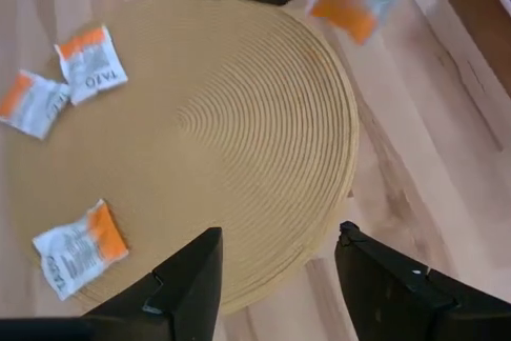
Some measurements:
Q1. Let's figure out how wide the orange-and-white square tea sachet near column 82, row 245 is. (Unit: centimetres)
A1. Around 8 cm

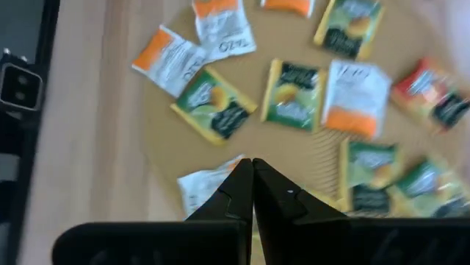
Q2. Let's figure out how wide the green tea sachet near column 296, row 82 is. (Unit: centimetres)
A2. Around 6 cm

